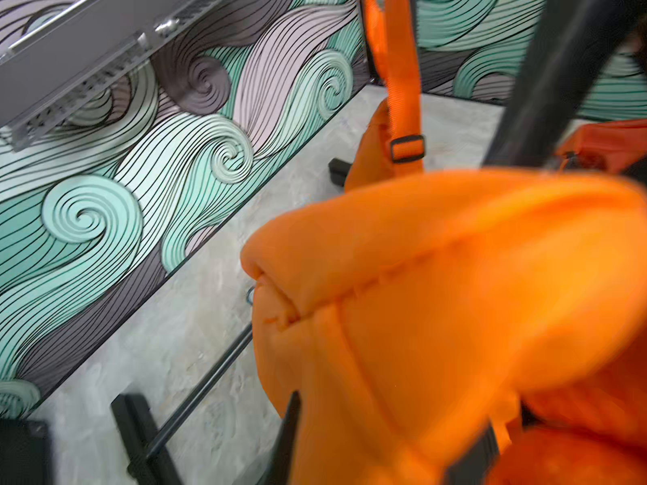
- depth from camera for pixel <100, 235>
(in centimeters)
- 50.3 cm, roughly.
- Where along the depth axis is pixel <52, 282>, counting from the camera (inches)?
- That's 18.8 in.
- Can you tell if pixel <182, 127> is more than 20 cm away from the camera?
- yep
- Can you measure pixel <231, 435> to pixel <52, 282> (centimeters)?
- 43.0 cm
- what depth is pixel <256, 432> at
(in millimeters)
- It's roughly 376 mm from the lens.
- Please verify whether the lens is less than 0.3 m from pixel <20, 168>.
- nope
